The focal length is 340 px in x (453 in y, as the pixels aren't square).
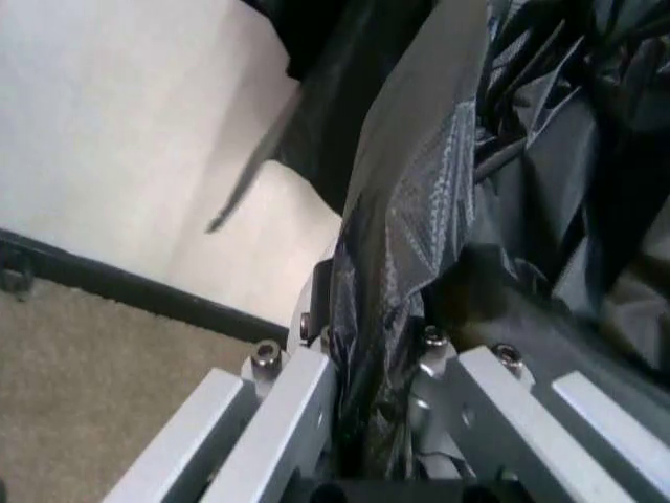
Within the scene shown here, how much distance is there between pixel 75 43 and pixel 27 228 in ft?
0.715

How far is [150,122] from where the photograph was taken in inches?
14.58

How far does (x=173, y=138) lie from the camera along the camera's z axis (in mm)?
387

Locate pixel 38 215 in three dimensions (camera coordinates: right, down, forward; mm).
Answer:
(-364, -36, 412)

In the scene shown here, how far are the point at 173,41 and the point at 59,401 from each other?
0.357 m

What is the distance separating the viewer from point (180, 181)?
1.384 ft

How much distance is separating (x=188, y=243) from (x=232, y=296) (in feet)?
0.370

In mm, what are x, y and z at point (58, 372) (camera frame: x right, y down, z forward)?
(-352, 113, 428)

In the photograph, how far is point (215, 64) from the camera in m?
0.348

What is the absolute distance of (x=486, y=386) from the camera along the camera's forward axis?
75 mm

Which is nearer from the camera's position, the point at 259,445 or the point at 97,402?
the point at 259,445

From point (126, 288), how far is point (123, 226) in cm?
9.5

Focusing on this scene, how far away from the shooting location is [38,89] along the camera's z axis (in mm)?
329

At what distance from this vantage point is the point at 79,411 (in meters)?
0.426

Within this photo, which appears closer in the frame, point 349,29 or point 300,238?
point 349,29

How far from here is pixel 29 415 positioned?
392 mm

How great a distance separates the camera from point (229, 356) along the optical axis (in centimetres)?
60.9

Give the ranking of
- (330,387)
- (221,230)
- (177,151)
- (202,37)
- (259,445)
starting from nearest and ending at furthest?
(259,445) → (330,387) → (202,37) → (177,151) → (221,230)

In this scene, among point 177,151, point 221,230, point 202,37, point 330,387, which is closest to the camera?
point 330,387

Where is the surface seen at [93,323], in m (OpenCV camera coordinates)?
(-0.344, 0.073, 0.480)

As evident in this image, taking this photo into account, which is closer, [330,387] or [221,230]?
[330,387]

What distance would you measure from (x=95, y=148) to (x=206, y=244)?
0.162 m

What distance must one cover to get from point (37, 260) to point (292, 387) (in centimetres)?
52.1
